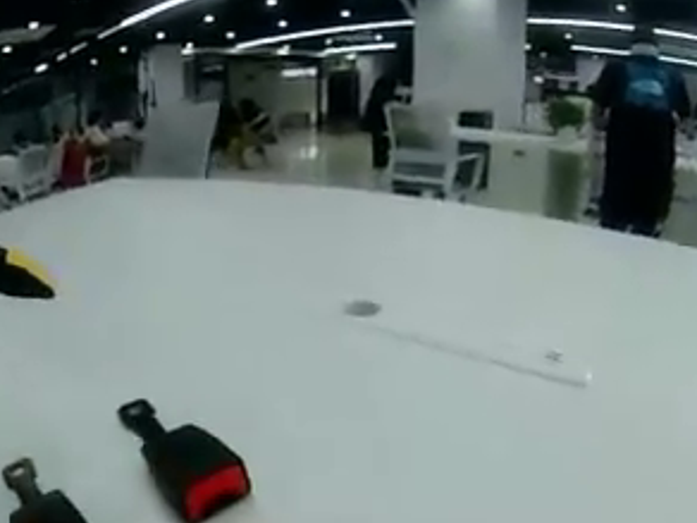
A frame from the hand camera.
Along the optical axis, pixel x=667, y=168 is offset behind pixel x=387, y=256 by 1.49 meters.
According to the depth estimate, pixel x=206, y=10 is 5.88 meters from the camera.
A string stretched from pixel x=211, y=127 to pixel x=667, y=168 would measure 2.19 meters.
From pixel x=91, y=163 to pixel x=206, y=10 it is 2.61 meters.
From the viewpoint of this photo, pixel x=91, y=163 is 4.76 meters away.
